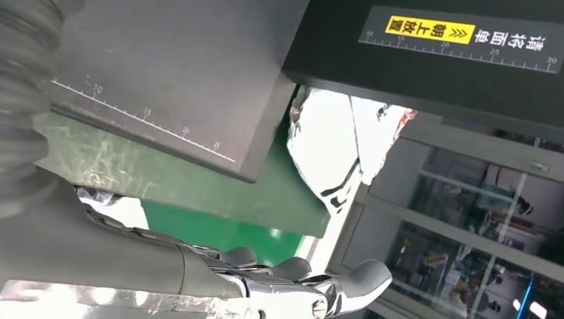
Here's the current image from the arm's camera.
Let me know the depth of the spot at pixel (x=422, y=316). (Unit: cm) 211 cm.
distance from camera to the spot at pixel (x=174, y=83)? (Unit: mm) 349 mm.
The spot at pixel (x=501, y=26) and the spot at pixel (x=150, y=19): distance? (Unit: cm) 32 cm.
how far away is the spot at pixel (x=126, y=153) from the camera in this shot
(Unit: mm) 369 mm.
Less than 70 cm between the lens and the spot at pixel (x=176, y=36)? Yes.
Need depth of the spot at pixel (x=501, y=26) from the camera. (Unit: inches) 14 in.
